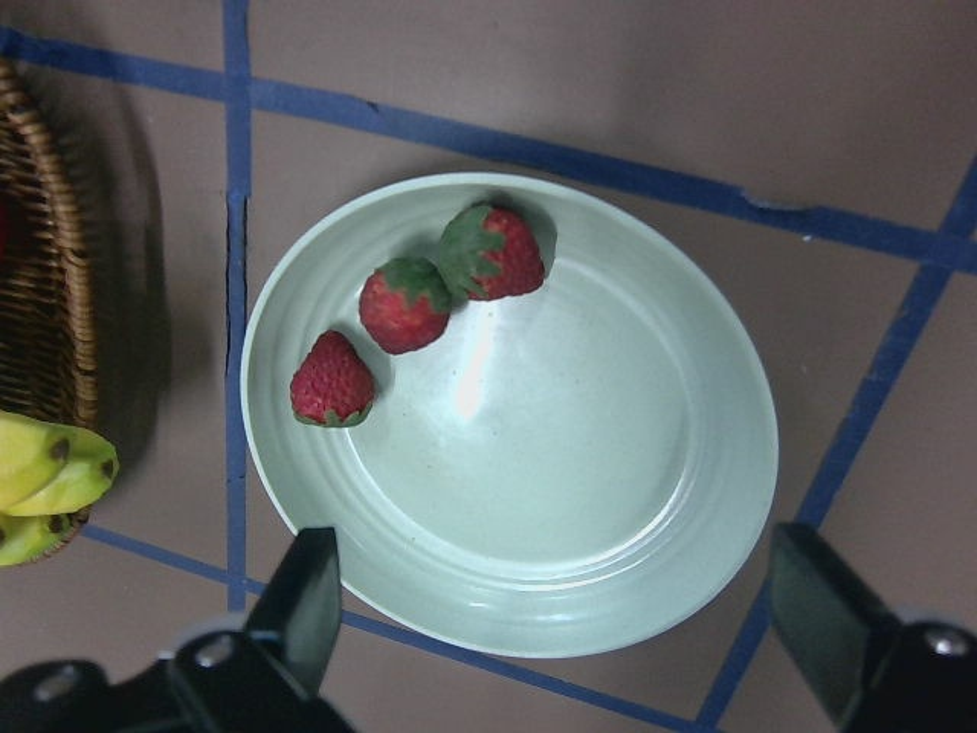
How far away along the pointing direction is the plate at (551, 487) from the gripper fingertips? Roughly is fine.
11 cm
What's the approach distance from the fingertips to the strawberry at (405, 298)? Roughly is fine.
9 cm
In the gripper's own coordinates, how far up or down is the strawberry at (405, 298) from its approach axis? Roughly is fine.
up by 4 cm
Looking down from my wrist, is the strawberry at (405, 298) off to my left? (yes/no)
yes
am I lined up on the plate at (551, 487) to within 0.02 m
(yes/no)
no
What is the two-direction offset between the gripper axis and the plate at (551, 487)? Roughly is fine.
right by 1 cm, then down by 3 cm
